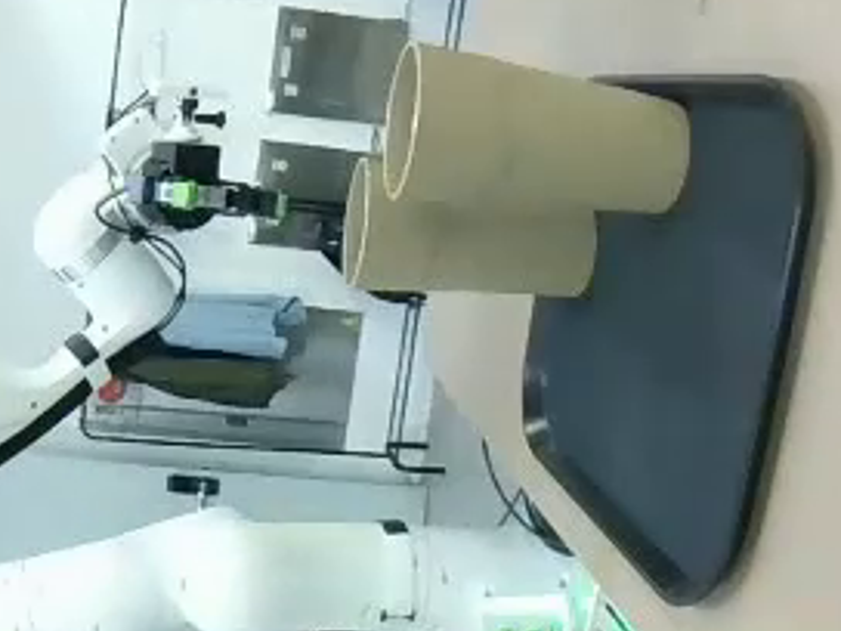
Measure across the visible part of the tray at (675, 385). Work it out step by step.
True size ≈ 26.1 cm
Edges: (620, 549), (717, 76)
Apparent size = √((717 - 620)² + (549 - 76)²) = 483 px
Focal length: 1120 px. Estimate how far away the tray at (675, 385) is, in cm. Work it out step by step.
Distance = focal length × true size / apparent size = 1120 × 26.1 / 483 = 60.5 cm
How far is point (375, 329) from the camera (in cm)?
443.9
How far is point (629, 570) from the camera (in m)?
0.629
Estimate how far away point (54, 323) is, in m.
4.209
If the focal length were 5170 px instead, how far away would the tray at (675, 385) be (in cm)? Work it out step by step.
Distance = focal length × true size / apparent size = 5170 × 26.1 / 483 = 279.4 cm
